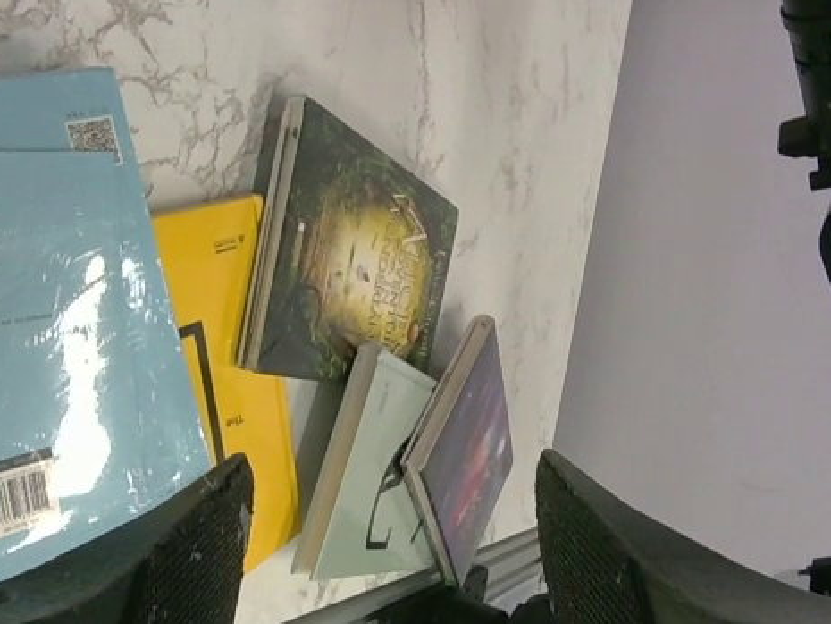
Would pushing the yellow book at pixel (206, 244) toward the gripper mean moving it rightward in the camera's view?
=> yes
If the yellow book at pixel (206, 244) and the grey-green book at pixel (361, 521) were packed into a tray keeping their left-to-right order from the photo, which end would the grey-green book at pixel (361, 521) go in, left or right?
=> right
